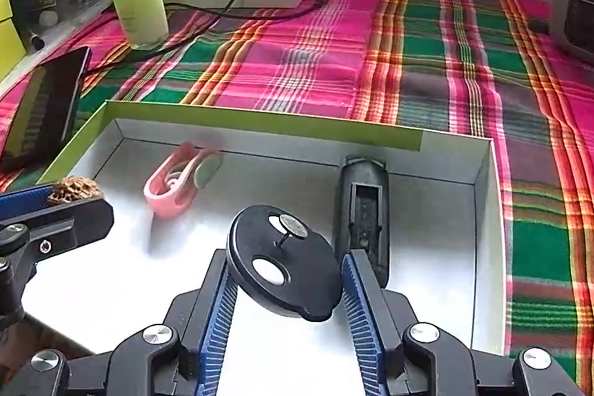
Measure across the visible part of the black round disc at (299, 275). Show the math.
Physical size: about 4.0 cm
Edges: (230, 228), (338, 302)
Size in the image = sqrt((338 - 230)^2 + (302 - 228)^2) = 131 px
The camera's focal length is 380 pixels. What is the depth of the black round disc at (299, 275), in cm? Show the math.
Distance from the camera = focal length * physical size / size in the image = 380 * 4.0 / 131 = 11.6 cm
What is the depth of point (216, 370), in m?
0.080
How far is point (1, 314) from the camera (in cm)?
7.6
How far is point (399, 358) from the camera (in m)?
0.072
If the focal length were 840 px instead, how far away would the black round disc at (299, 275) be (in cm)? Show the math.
Distance from the camera = focal length * physical size / size in the image = 840 * 4.0 / 131 = 25.6 cm
